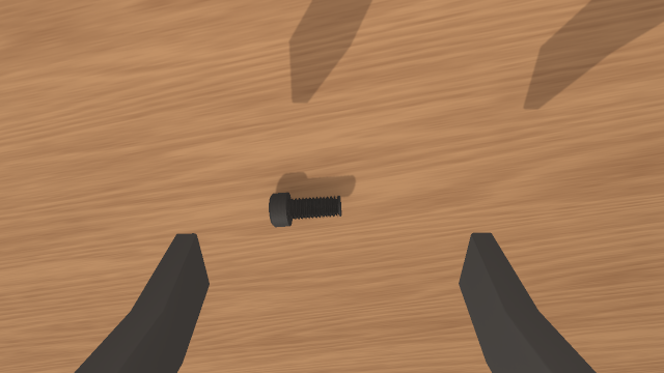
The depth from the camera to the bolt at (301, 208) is 17.4 centimeters.
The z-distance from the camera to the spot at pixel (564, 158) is 16.9 centimeters.
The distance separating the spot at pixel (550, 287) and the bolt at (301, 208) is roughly 14.3 centimeters.
